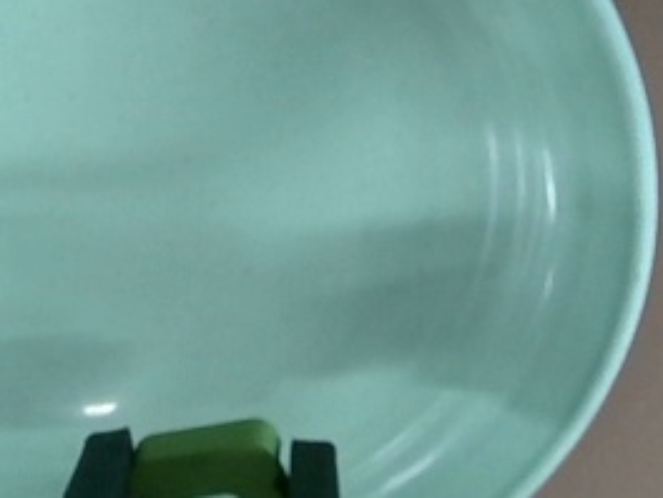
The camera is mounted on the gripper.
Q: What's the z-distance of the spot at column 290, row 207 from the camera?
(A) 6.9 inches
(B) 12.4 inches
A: A
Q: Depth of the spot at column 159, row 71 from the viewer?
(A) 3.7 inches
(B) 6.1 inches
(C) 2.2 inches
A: B
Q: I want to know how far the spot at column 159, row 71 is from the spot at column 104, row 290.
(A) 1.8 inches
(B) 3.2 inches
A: A
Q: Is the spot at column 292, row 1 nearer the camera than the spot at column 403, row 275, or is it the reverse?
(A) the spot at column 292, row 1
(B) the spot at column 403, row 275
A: A
